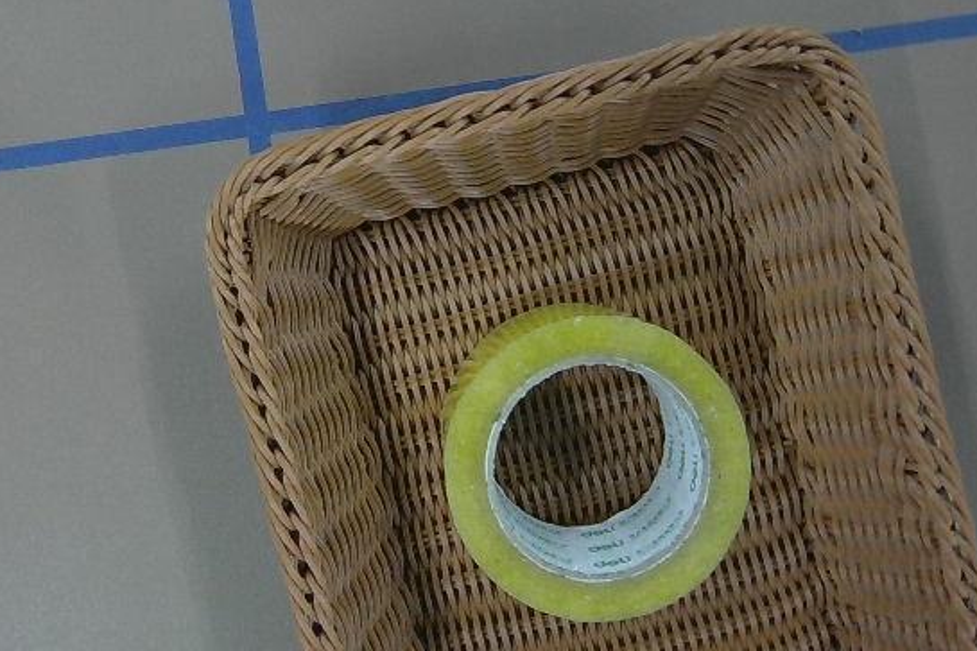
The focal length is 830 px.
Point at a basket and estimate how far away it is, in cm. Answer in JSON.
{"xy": [691, 185], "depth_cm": 35.5}
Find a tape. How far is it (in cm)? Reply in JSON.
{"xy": [628, 565], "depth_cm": 31.4}
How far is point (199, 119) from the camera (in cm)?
37.1
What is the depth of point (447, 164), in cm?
32.3
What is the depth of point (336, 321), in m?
0.352
